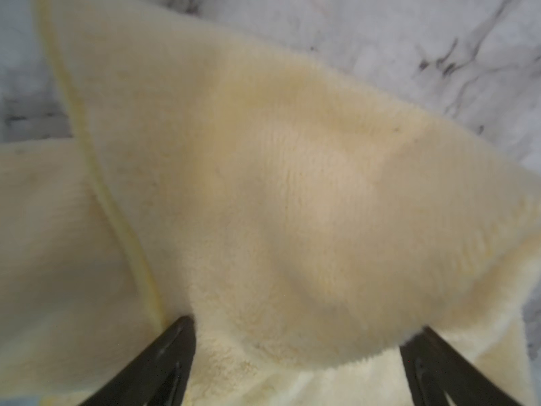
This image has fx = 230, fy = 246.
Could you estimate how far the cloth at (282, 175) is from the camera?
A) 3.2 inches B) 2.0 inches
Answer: A)
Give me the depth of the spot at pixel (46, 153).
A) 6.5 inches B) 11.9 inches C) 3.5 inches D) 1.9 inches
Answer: C)
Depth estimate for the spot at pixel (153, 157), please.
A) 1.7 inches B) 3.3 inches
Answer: B)
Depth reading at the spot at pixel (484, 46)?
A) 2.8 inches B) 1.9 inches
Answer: A)
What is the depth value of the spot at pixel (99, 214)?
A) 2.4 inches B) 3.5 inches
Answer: B)
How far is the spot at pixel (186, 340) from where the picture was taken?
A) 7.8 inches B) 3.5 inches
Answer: B)
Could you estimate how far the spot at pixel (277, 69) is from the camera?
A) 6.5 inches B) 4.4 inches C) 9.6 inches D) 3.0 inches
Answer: D)
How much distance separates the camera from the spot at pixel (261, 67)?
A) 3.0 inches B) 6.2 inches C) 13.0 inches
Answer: A)
